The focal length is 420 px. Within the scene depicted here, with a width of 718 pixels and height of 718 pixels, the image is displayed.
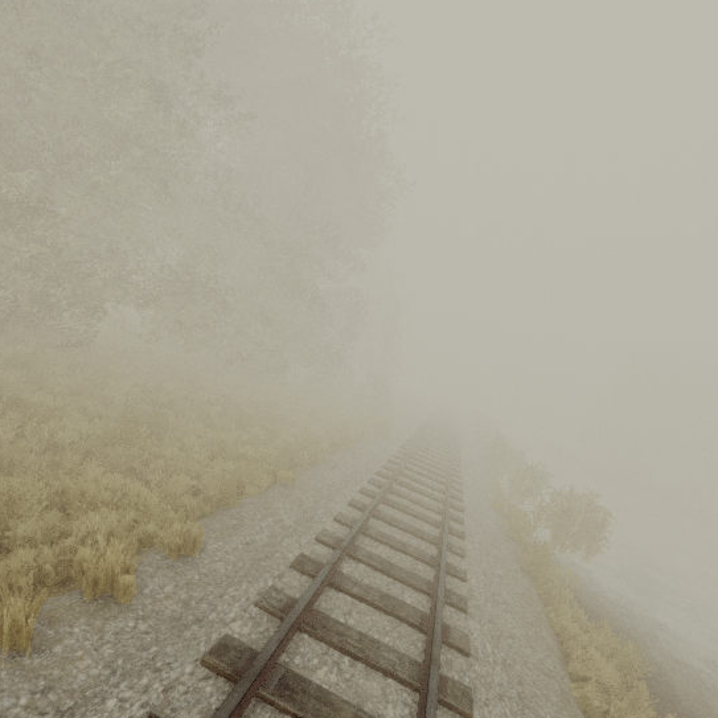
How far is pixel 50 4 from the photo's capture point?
989 cm

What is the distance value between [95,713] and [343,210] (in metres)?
23.7

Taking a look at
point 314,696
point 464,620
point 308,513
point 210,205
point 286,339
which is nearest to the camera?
point 314,696

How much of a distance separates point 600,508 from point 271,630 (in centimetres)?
1276

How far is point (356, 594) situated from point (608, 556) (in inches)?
552

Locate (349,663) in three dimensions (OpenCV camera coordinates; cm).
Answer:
(-8, 312, 440)

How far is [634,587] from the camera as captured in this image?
1255cm

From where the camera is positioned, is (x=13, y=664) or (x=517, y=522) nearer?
(x=13, y=664)

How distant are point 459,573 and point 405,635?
7.85 feet

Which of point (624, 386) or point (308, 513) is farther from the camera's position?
point (624, 386)

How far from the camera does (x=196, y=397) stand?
45.7 feet

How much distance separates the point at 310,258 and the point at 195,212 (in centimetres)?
539

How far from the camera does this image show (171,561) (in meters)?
5.30

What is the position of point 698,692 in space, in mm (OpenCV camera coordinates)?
(6469, 6324, 7723)

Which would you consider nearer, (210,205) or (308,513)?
(308,513)

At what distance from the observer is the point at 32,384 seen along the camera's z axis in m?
9.74

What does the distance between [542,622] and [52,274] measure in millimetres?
16234

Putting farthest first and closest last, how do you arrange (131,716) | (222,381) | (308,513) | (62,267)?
(222,381) → (62,267) → (308,513) → (131,716)

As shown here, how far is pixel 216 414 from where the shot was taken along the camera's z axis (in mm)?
12916

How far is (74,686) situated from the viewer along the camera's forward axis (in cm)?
342

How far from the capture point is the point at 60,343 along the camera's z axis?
14.3m
